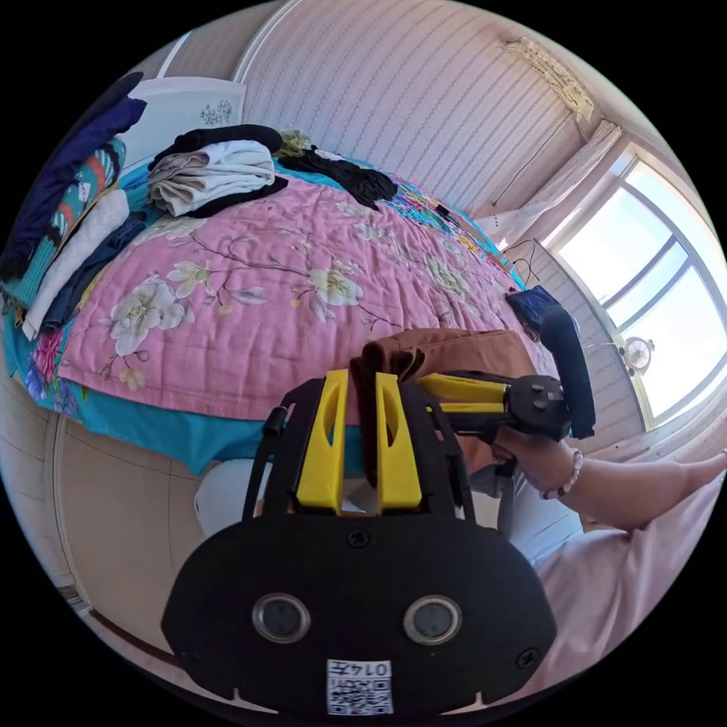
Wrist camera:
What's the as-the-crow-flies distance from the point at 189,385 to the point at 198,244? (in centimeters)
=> approx. 26.2 cm
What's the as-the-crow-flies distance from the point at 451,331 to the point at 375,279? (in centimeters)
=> approx. 18.8 cm
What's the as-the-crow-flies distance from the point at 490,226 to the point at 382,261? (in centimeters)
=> approx. 200.3 cm
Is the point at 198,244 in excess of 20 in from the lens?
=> no
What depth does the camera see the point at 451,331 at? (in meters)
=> approx. 0.397 m
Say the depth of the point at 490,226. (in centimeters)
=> approx. 160.1 cm
